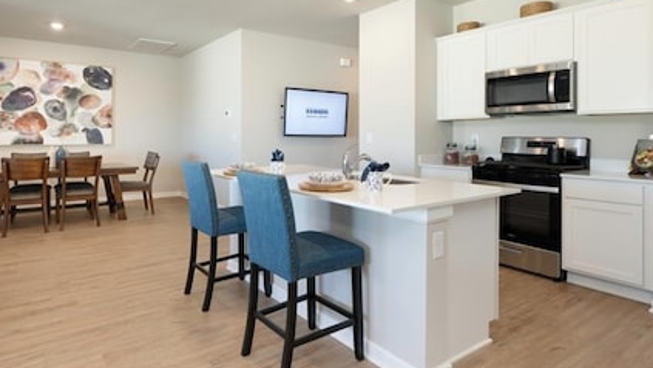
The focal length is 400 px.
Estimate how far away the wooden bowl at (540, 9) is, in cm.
358.0
